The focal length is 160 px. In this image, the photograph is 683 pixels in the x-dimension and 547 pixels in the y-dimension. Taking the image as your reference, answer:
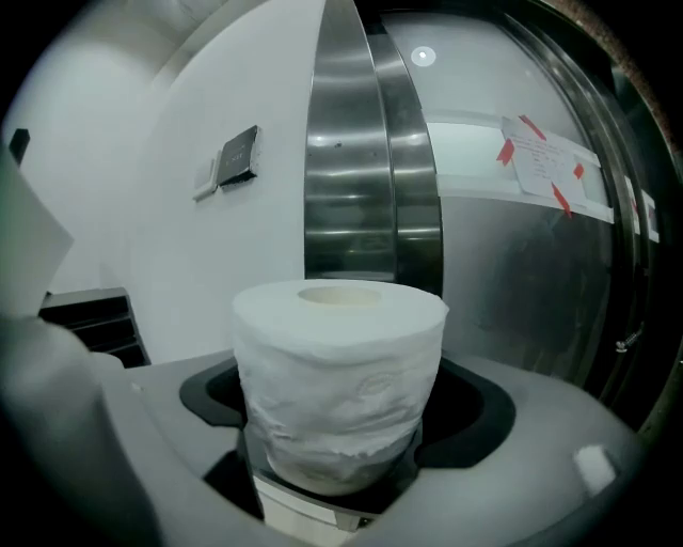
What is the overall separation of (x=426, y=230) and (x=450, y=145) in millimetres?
223

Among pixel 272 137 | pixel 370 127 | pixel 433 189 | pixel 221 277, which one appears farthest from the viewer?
pixel 433 189

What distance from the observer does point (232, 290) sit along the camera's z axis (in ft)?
0.749

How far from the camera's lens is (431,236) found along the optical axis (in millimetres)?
303

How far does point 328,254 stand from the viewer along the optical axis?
0.439 feet

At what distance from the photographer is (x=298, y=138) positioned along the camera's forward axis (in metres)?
0.180

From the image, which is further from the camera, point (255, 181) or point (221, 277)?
point (221, 277)

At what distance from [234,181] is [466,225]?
44.8 centimetres

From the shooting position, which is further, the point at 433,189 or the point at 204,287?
the point at 433,189

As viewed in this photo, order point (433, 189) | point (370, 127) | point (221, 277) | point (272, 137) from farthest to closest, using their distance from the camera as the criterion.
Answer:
point (433, 189) → point (221, 277) → point (272, 137) → point (370, 127)

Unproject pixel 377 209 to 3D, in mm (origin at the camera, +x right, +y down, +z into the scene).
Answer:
(27, -48, 119)

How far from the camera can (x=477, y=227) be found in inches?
10.93

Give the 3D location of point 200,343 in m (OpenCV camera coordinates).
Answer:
(-0.320, 0.161, 0.275)

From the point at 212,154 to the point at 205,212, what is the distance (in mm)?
126

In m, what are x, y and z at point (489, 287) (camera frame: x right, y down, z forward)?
(0.319, 0.035, 0.277)

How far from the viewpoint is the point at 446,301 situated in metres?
0.311

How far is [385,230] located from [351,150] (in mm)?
77

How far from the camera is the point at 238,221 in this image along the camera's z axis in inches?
8.57

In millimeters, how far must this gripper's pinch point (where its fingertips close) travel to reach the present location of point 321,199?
119

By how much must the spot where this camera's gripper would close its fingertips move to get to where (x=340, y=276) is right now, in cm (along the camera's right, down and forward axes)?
(0.6, -5.0, 2.6)

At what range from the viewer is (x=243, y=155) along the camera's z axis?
19.7cm

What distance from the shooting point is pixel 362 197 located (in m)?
0.121

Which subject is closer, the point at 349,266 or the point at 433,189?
the point at 349,266

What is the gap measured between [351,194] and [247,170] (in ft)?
0.613

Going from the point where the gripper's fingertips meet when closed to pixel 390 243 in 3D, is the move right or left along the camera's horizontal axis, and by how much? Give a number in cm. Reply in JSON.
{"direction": "right", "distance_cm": 4.4}

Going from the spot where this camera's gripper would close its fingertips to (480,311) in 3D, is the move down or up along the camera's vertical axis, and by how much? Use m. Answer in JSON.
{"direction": "down", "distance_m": 0.034}

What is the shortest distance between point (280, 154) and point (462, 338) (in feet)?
1.622
